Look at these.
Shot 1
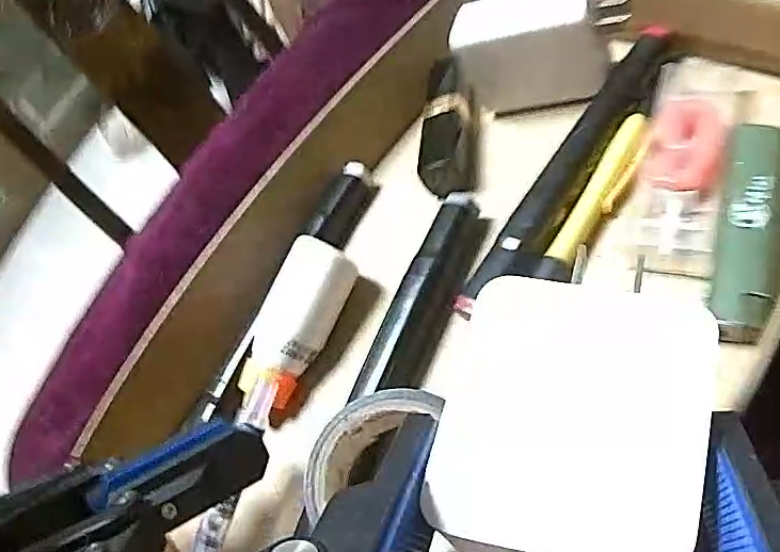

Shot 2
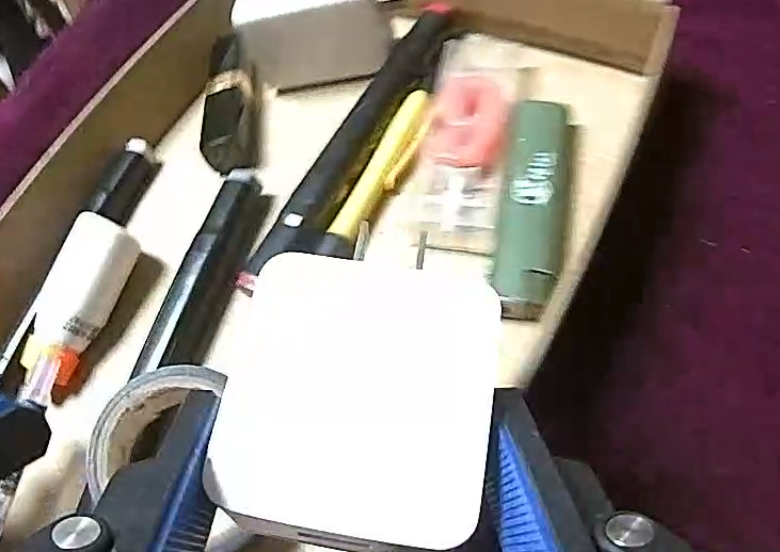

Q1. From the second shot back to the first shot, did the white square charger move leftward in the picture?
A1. no

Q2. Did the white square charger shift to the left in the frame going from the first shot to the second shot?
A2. yes

